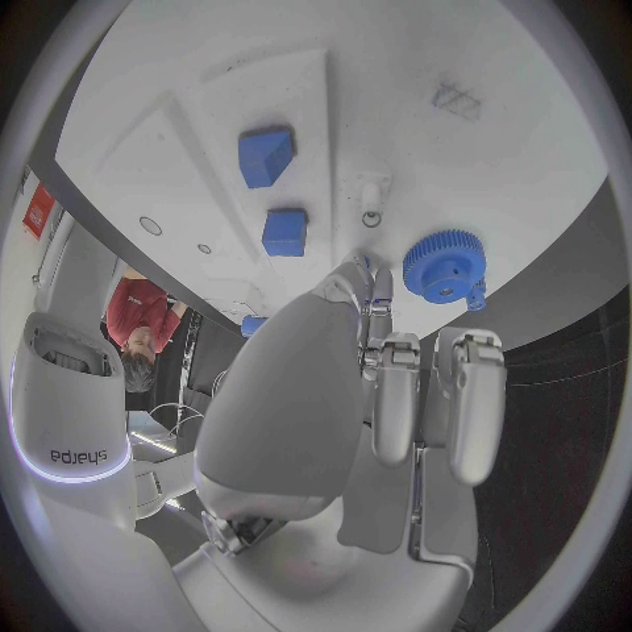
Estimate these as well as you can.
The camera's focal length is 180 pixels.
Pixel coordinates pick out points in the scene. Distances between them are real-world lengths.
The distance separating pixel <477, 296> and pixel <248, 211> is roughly 6.9 inches.
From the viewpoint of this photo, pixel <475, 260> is 3.6 inches away.
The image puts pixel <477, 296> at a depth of 4.5 inches.
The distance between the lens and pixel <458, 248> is 3.5 inches.
